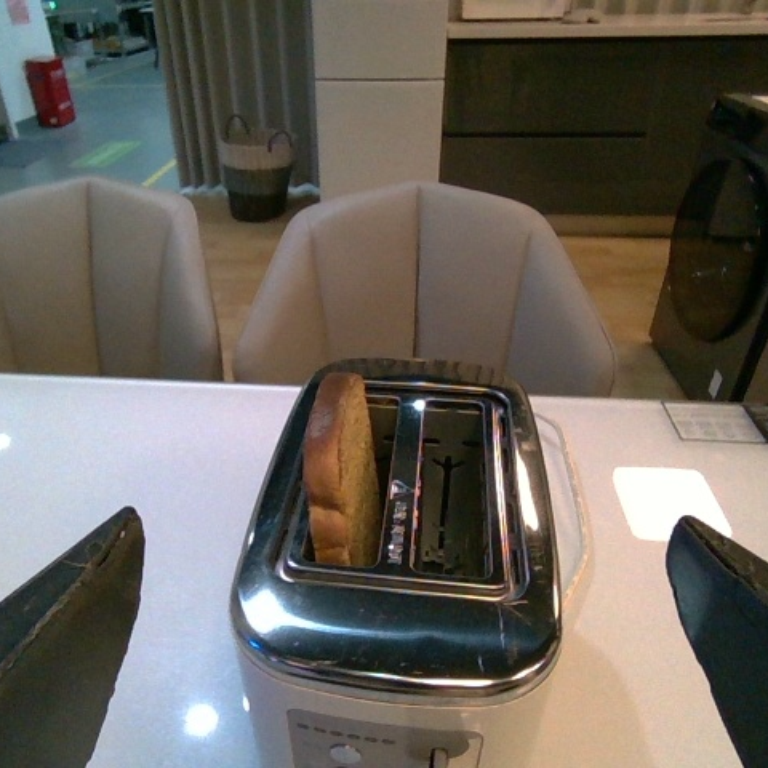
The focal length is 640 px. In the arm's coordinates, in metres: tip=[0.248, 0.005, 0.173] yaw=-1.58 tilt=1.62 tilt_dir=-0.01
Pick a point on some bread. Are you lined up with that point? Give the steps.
Bread: pixel (340, 464)
Where the gripper would land if lowered straight down: below the image
Gap right in the image ≈ -0.018 m
Gap up in the image ≈ 0.177 m
Image right, in the arm's axes = (cos(yaw), sin(yaw)) = (cos(-1.58), sin(-1.58)) = (-0.009, -1.000)
Image up, in the arm's axes = (-sin(yaw), cos(yaw)) = (1.000, -0.009)
Move = gap right × image right + gap up × image up = -0.018 × (-0.009, -1.000) + 0.177 × (1.000, -0.009) = (0.177, 0.016) m
Target = tip + move = (0.248, 0.005) + (0.177, 0.016) = (0.425, 0.021) m
Distance to move = √(0.177² + 0.016²) = 0.178 m
Lined up (within 0.02 m)? 0.178 ≥ 0.02, so no
